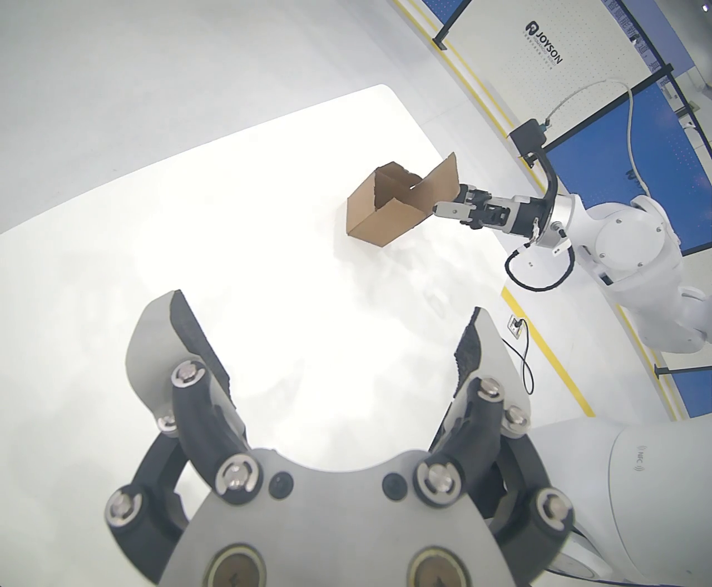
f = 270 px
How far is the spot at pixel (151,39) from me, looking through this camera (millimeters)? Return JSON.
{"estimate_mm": 1047}
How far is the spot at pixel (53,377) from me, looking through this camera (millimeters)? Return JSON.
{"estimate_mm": 236}
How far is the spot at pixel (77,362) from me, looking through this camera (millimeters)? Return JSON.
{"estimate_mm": 250}
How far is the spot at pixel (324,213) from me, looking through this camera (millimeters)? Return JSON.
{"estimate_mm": 458}
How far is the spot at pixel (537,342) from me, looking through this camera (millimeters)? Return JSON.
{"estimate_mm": 1793}
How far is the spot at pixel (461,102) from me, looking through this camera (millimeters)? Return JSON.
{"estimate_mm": 2259}
